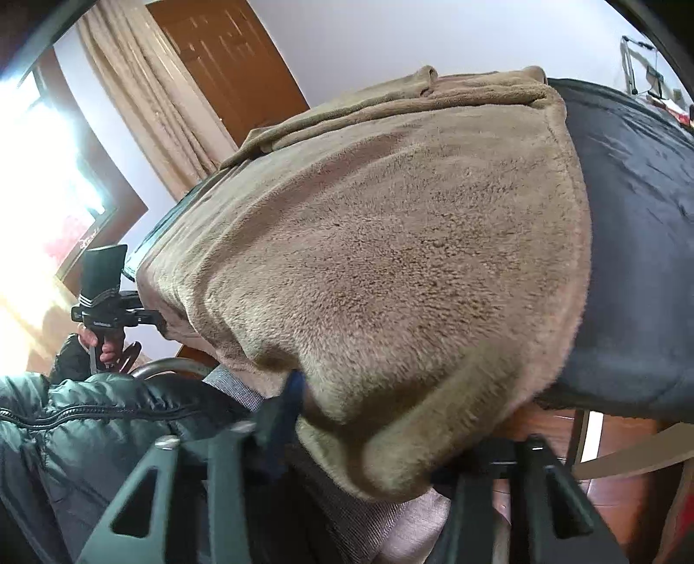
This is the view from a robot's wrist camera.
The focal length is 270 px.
Query: whats closer to the camera pixel column 196, row 178 or pixel column 356, row 437
Result: pixel column 356, row 437
Query: Pixel column 314, row 317 or pixel column 283, row 80: which one is nearer the camera?
Result: pixel column 314, row 317
Query: Give the range difference of pixel column 165, row 345 relative to pixel column 482, row 244. Report lengths in mm. A rough figure will do.
Result: 1061
Query: Pixel column 512, row 374 is how far from the camera? Report lengths in mm. A rough figure will do.
Result: 56
Query: Estimate, in the real 3D scene, the distance from pixel column 165, row 345 to pixel column 512, row 374. Report lengths in mm. A rough figure will do.
Result: 1486
